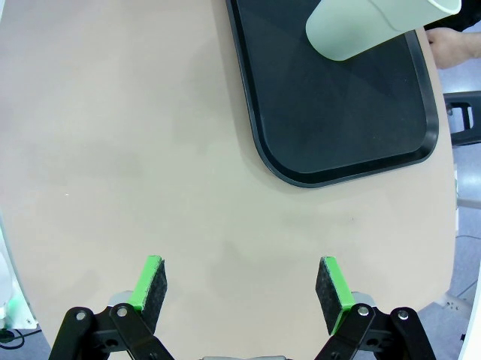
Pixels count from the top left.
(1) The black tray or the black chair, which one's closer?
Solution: the black tray
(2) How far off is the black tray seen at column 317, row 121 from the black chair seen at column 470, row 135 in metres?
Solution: 1.376m
